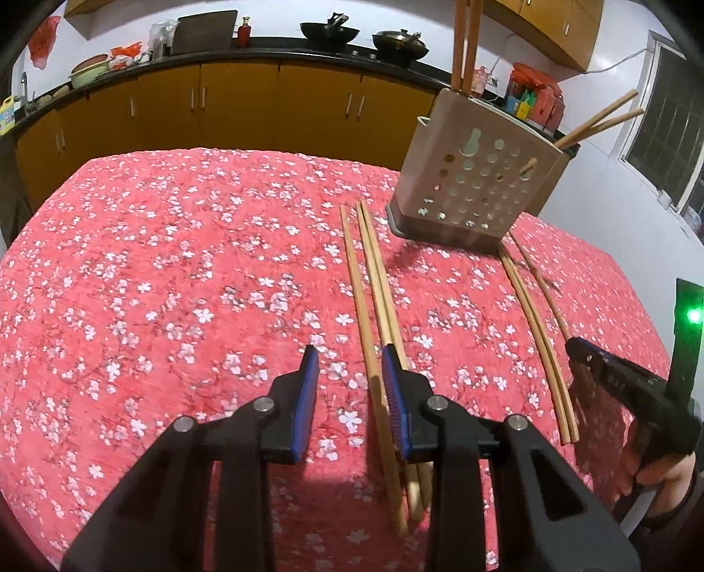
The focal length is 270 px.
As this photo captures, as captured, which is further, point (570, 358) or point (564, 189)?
point (564, 189)

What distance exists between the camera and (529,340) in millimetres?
200

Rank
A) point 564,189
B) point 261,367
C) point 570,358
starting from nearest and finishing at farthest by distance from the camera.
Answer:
point 261,367, point 570,358, point 564,189

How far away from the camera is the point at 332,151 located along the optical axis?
4.070ft

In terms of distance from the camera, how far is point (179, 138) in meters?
1.011

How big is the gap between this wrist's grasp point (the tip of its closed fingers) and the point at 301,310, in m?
0.056

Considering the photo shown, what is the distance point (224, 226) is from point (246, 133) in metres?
1.193

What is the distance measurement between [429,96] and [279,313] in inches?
53.31

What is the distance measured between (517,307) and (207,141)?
1.430 m

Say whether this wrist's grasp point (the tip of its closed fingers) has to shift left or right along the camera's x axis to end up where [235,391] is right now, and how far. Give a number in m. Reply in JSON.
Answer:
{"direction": "left", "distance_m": 0.061}

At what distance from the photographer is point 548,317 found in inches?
9.01

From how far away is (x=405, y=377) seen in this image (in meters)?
0.093

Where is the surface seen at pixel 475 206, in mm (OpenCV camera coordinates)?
(116, -76, 225)

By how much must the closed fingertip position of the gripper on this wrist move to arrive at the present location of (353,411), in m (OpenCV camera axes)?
(0.001, 0.032, 0.006)

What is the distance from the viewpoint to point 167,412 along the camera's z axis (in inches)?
4.22

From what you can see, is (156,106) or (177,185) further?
(156,106)

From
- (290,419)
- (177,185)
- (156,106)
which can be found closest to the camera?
(290,419)

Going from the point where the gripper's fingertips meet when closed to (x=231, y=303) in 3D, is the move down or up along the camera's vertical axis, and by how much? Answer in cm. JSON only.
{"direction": "up", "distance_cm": 2.4}

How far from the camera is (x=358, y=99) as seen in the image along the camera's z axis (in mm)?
1037

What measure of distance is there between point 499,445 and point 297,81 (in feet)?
4.369

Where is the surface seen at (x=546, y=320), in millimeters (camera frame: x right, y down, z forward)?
(202, 34, 225)

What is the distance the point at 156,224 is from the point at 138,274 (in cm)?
6.1

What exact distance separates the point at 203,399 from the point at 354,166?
1.043ft

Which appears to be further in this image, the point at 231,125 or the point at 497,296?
the point at 231,125

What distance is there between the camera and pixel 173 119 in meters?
0.925

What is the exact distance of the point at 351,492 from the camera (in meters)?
0.106

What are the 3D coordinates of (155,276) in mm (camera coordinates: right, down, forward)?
(-142, -8, 158)
